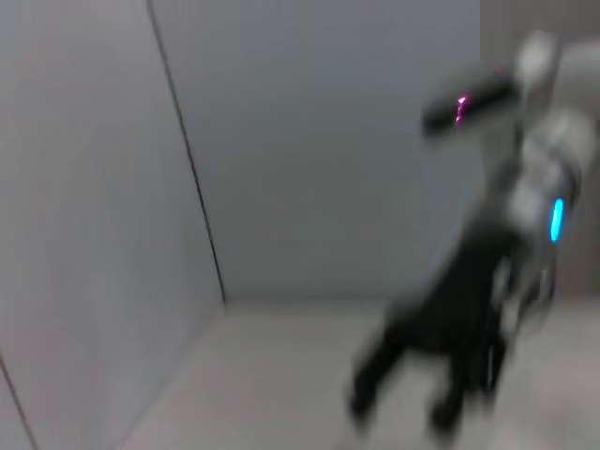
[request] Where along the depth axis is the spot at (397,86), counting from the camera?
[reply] 712 millimeters
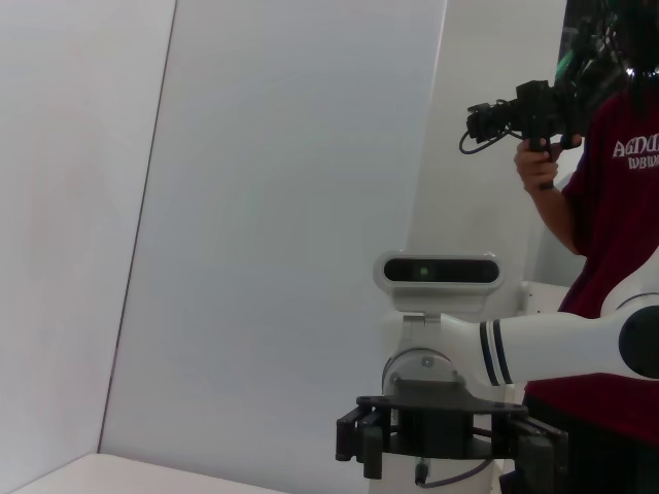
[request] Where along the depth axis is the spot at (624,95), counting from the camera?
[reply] 1082 millimeters
